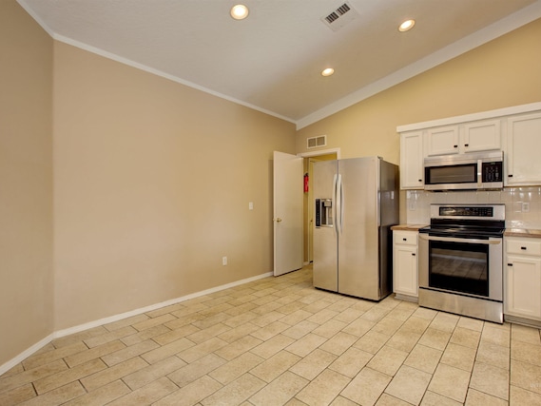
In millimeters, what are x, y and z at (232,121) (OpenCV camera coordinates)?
(-568, -1228, 4132)

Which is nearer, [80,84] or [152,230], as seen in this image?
[80,84]

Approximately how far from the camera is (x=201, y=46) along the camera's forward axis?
2918 mm

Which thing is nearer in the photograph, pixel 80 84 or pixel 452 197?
pixel 80 84

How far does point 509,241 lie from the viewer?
2.76m

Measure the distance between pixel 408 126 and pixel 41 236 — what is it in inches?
166

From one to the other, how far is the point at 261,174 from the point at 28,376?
3493 mm

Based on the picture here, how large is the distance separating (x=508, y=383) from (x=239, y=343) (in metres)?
2.00

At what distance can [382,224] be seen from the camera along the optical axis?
3.51 m

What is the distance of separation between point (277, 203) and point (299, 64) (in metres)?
2.09

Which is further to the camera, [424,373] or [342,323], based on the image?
[342,323]

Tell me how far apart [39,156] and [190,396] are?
2.35m

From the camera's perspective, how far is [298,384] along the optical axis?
1903mm

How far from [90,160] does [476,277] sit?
4.19m

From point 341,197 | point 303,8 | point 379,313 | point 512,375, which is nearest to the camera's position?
point 512,375

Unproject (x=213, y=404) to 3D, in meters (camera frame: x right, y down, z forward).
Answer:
(-0.35, 1.26, 1.72)

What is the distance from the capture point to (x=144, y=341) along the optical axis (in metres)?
2.52

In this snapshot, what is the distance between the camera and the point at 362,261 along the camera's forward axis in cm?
354

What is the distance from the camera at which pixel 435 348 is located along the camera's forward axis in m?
2.35

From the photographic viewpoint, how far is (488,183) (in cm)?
303

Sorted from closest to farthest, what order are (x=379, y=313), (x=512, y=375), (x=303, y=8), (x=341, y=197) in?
1. (x=512, y=375)
2. (x=303, y=8)
3. (x=379, y=313)
4. (x=341, y=197)

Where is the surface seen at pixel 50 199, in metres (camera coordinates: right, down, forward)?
(-2.03, -0.04, 2.56)

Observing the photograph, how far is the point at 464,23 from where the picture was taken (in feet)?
10.4
